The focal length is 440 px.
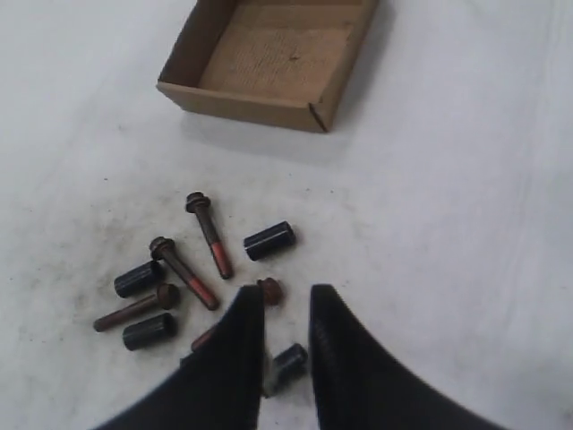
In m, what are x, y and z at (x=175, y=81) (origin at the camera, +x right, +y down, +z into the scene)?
(-0.100, -0.102, 0.401)

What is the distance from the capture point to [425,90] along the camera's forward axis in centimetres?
32.6

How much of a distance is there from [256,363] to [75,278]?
33.3 centimetres

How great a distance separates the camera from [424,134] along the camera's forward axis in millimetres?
312

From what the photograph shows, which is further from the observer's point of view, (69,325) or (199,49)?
(199,49)

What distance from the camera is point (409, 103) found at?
32.7 centimetres

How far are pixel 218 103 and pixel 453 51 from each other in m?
0.187

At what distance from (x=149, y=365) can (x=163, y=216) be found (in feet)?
0.380

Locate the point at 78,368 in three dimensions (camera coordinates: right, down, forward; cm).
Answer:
(-15.9, 13.2, 33.9)

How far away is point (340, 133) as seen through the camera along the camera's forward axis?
0.339m

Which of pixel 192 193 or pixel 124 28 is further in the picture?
pixel 124 28

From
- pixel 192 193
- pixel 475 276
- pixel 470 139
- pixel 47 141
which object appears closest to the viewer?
pixel 475 276

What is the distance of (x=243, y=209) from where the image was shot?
0.344 meters

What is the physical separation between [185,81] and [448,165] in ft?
0.809

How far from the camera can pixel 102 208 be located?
39.7 centimetres

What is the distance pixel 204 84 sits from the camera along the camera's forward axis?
1.350 feet

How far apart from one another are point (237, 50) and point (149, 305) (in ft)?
0.788

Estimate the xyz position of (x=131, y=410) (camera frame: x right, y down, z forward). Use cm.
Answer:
(-2.3, 3.1, 6.5)

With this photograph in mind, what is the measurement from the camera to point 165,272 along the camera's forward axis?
13.60 inches

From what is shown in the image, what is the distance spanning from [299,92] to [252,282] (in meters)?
0.160

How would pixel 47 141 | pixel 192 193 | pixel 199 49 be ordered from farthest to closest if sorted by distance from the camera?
pixel 47 141 > pixel 199 49 > pixel 192 193

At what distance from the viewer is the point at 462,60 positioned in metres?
0.325
